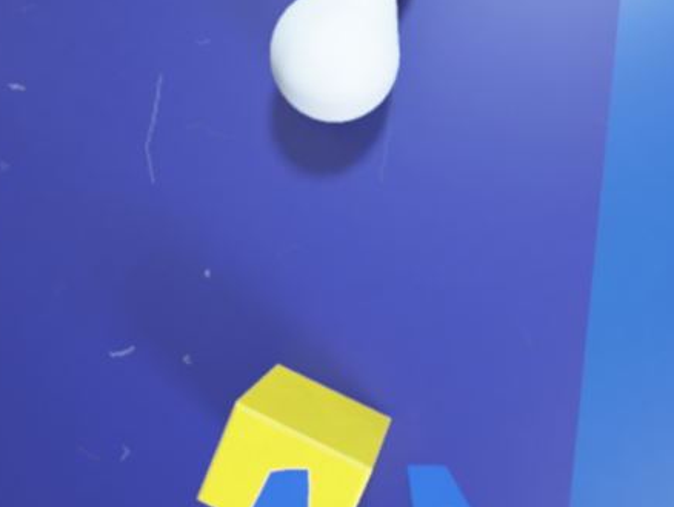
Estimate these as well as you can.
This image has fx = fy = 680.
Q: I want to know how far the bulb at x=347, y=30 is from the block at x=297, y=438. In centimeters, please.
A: about 10.9 cm
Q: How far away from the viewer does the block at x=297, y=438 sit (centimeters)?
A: about 18.5 cm
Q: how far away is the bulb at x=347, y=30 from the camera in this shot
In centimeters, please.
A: about 17.7 cm
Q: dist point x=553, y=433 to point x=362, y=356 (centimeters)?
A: about 6.4 cm
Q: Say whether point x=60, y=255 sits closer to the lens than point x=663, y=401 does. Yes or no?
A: no
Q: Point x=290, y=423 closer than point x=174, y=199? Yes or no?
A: yes
